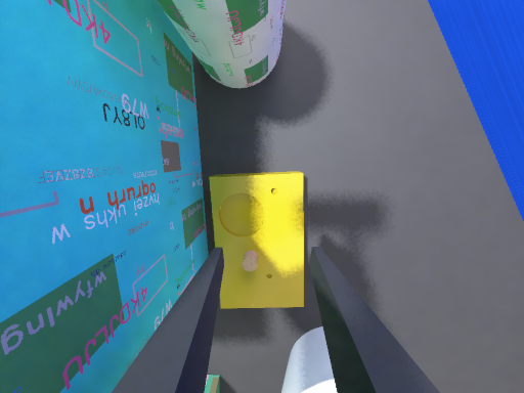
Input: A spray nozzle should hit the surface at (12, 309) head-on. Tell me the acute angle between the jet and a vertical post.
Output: 90°.
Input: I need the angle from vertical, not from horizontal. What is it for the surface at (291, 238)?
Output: 90°.
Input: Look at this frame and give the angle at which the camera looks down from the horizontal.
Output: 79°.
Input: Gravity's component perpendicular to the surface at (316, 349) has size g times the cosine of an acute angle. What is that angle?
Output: 73°.
